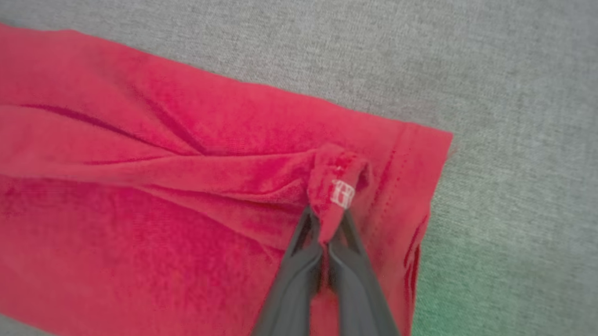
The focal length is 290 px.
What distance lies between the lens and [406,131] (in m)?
0.108

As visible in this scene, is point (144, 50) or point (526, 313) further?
point (144, 50)

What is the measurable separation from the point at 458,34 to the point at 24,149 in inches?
7.64

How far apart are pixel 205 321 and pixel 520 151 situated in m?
0.141

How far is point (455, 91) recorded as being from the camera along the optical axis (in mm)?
119

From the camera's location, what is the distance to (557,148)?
109mm

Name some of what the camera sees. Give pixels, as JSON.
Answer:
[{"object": "tiny white woven label", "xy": [342, 193]}]

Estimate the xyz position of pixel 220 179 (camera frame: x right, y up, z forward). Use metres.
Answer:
(-0.030, -0.004, 0.111)

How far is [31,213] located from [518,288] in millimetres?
202

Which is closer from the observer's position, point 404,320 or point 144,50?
point 404,320

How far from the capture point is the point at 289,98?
0.118 m

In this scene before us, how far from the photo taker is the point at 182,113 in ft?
0.401

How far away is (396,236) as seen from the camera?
0.333 ft

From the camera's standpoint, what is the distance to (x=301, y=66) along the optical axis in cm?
13.1

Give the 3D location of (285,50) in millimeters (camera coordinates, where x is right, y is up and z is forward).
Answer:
(-6, 55, 133)

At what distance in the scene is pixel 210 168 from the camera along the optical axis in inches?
4.37

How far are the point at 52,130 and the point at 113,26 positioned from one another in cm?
6.4

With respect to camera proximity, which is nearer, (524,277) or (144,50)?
(524,277)
